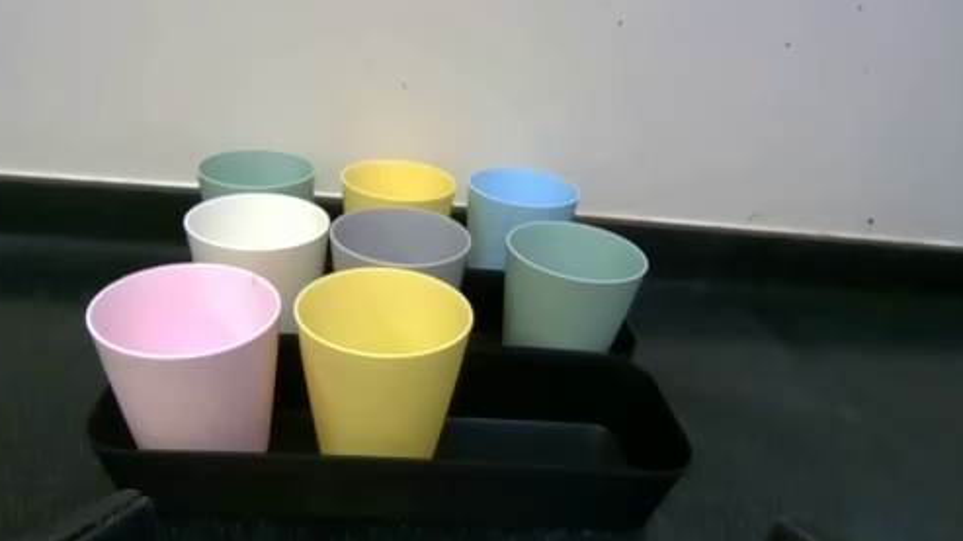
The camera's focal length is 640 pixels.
If my eyes are on the yellow cup @ (x=385, y=319) and I'm where the camera is, should I glance right or left to spot the pink cup @ (x=186, y=317)? left
Someone directly behind the camera, looking where it looks, wants to face the pink cup @ (x=186, y=317). Should they turn left or right? left
